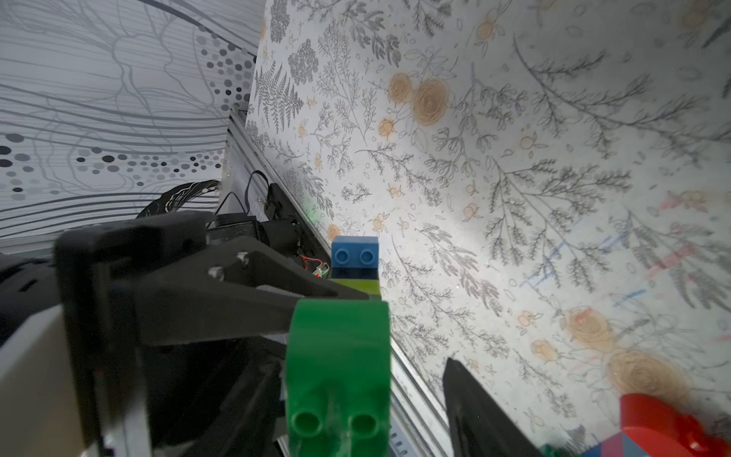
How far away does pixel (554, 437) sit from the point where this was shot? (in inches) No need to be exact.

9 in

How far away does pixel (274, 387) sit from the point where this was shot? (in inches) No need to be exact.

3 in

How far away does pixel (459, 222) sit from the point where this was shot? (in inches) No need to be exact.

10 in

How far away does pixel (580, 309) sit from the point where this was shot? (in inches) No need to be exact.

8 in

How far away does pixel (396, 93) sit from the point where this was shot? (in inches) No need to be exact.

11 in

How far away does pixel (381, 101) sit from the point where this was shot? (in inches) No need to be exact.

11 in

